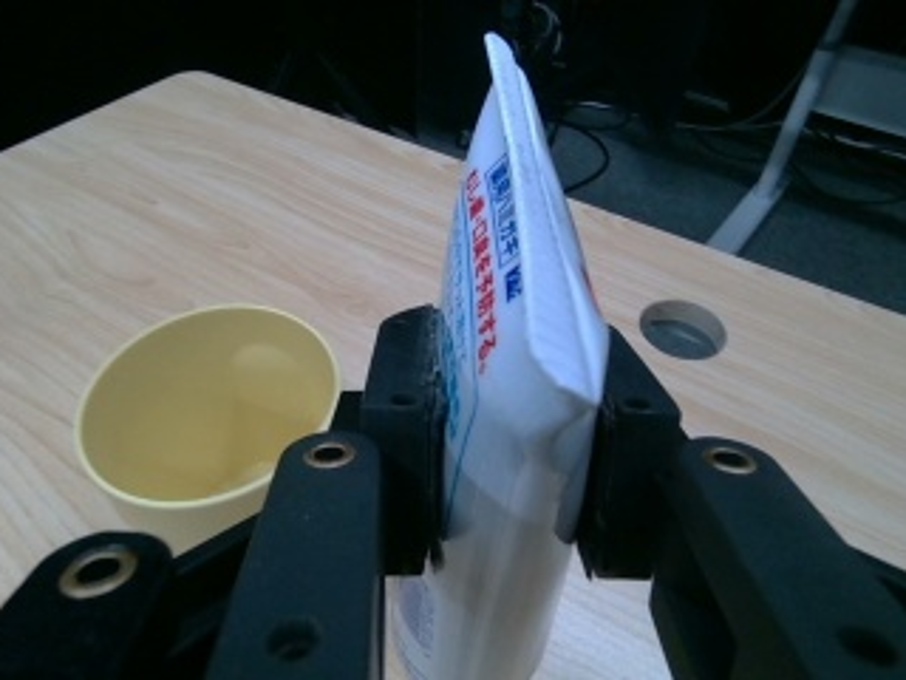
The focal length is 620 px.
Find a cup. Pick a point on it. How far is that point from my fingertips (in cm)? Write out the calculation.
Where the fingertips would meet: at (492, 375), depth ≈ 11.2 cm
Cup: at (216, 389), depth ≈ 25.5 cm
Forward = object depth - fingertip depth = 25.5 - 11.2 = 14.3 cm
Right of the fingertips ≈ -10.3 cm
Down from the fingertips ≈ 1.4 cm
Total distance = √(forward² + right² + down²) = √(14.3² + (-10.3)² + 1.4²) = 17.7 cm
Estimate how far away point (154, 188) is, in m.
0.48
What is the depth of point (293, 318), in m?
0.23
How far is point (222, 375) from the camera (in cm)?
25.2
